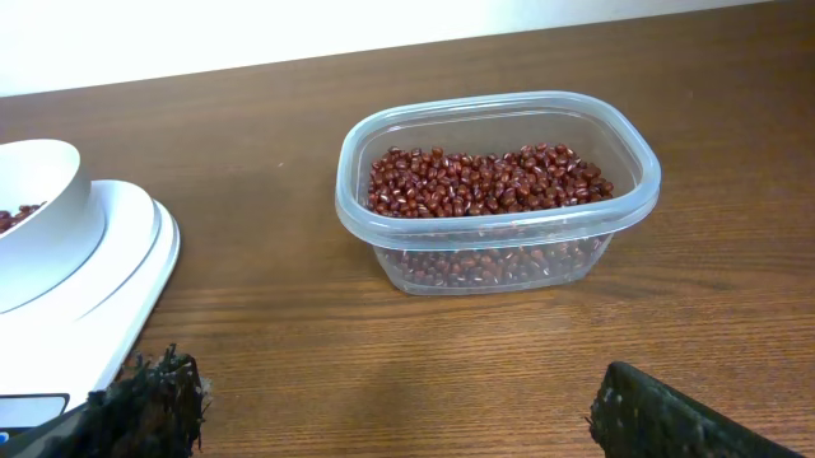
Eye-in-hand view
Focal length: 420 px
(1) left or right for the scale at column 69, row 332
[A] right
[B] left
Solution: [B]
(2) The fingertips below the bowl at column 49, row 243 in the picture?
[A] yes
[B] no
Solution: [A]
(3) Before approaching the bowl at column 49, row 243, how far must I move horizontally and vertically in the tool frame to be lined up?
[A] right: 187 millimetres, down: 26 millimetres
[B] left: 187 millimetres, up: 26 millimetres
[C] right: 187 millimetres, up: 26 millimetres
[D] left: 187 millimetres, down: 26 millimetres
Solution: [D]
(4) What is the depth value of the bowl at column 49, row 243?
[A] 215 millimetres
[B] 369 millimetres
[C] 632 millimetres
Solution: [A]
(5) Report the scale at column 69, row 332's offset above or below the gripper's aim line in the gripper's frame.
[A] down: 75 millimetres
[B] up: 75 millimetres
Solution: [A]
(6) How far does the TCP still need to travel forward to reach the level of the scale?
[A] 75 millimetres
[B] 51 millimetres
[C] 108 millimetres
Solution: [C]
